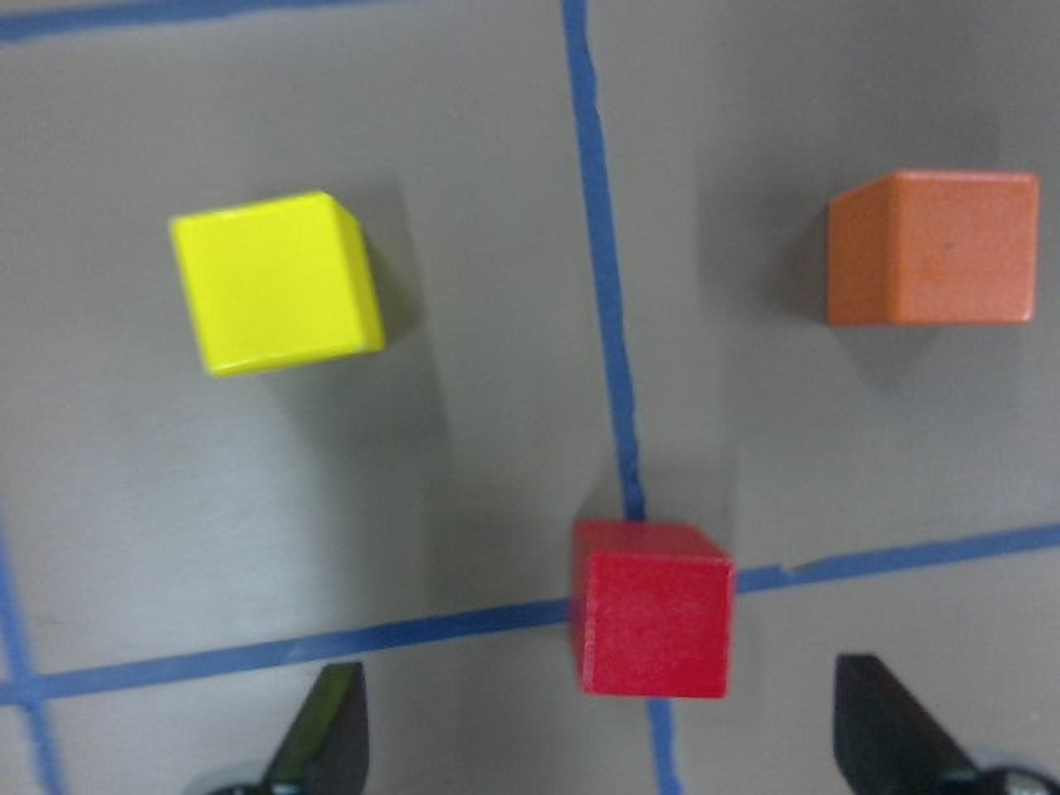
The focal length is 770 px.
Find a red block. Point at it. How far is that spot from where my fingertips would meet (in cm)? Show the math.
Where the fingertips would meet: pixel (594, 676), depth ≈ 16.0 cm
Red block: pixel (653, 583), depth ≈ 25.3 cm
Forward = object depth - fingertip depth = 25.3 - 16.0 = 9.3 cm
Right of the fingertips ≈ 2.7 cm
Down from the fingertips ≈ 0.3 cm
Straight-line distance = √(forward² + right² + down²) = √(9.3² + 2.7² + 0.3²) = 9.7 cm
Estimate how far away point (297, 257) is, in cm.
23.5
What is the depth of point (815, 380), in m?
0.299
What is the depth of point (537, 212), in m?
0.287
